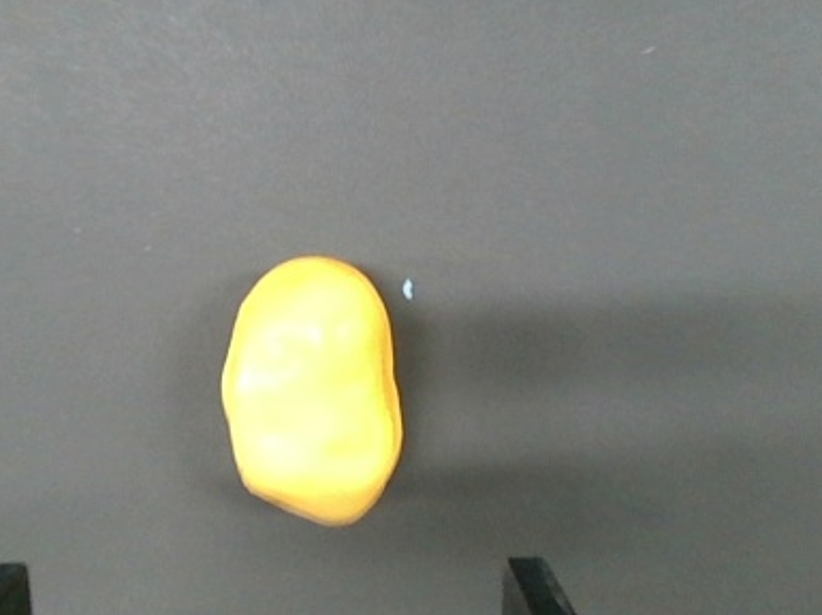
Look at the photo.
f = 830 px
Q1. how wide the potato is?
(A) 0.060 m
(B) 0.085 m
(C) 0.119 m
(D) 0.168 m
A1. A

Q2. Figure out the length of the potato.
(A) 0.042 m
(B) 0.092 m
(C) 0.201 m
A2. B

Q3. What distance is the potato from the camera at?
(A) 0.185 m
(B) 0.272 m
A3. B

